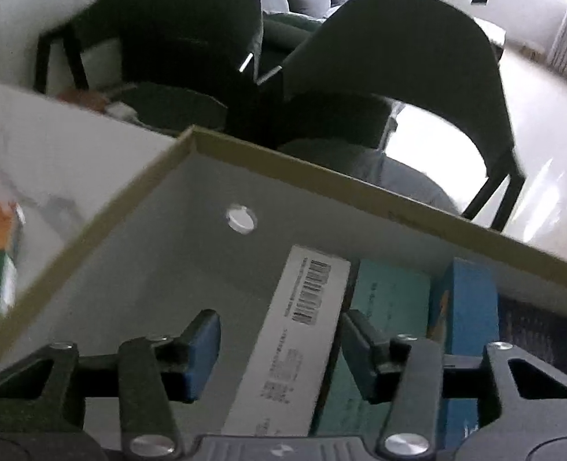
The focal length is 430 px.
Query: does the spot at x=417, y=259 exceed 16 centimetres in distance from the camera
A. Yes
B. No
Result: A
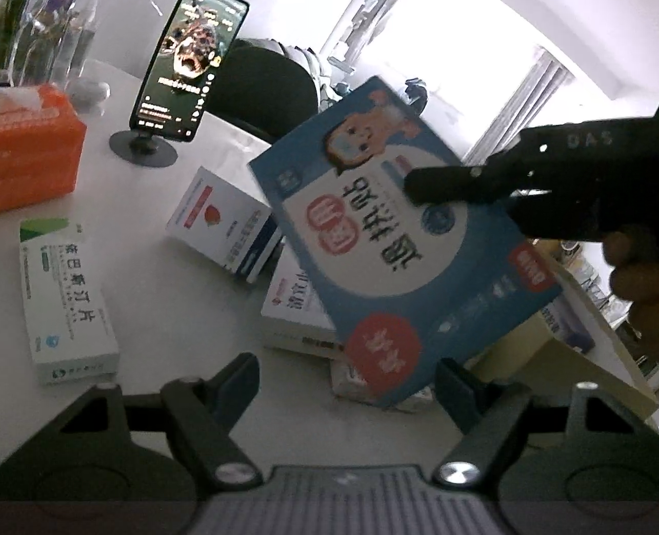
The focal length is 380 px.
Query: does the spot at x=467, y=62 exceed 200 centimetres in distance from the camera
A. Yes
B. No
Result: A
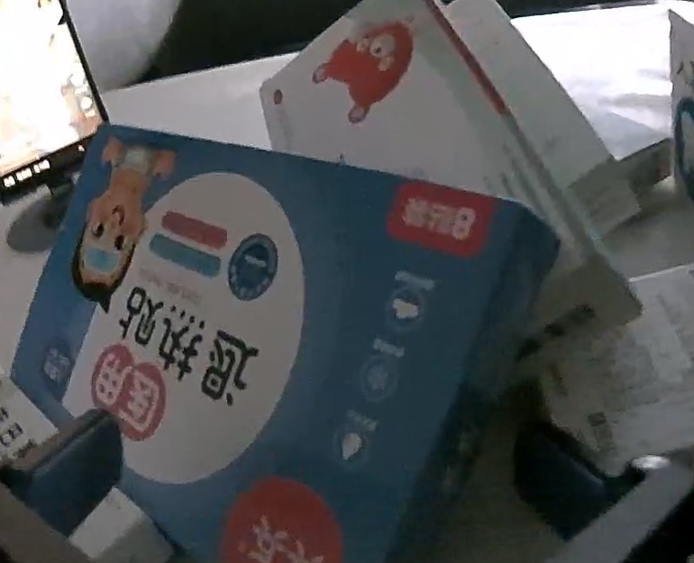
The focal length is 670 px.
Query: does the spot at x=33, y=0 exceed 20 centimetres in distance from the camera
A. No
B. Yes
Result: B
